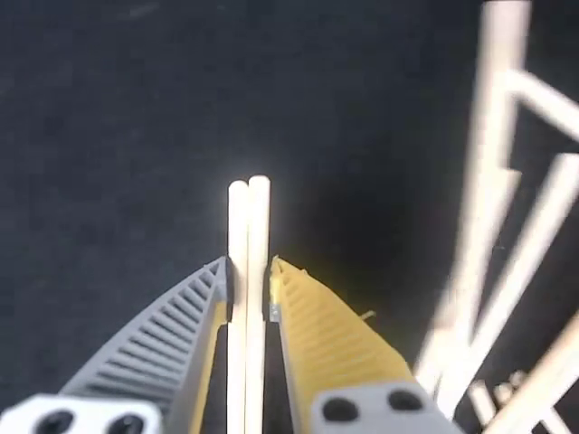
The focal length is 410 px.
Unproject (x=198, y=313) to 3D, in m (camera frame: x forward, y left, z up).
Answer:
(0.101, 0.020, -0.025)

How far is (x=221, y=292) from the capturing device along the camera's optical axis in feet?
0.368

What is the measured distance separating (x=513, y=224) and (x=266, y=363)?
0.085 metres

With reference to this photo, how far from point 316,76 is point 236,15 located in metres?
0.024

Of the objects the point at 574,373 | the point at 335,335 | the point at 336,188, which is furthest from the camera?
the point at 574,373

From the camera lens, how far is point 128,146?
108mm

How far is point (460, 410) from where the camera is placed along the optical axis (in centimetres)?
14.4

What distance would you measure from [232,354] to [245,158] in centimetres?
6.1

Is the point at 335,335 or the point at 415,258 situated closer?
the point at 335,335

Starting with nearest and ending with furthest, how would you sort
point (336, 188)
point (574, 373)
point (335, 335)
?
point (335, 335)
point (336, 188)
point (574, 373)

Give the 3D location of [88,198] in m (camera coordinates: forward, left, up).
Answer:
(0.113, 0.052, 0.004)

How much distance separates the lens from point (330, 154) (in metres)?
0.110

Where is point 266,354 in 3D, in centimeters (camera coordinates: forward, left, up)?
(13.0, 0.4, -4.5)

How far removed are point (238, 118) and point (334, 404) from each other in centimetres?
7.0

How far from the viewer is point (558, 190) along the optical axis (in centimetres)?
11.6

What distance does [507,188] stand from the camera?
0.116 meters

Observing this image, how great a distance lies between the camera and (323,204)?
11.5 centimetres

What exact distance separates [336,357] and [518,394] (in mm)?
92

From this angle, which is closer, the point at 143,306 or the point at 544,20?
the point at 544,20

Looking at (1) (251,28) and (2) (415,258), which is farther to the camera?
(2) (415,258)

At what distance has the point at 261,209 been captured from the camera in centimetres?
11.5

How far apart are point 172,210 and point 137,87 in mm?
33

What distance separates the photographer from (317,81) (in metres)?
0.104
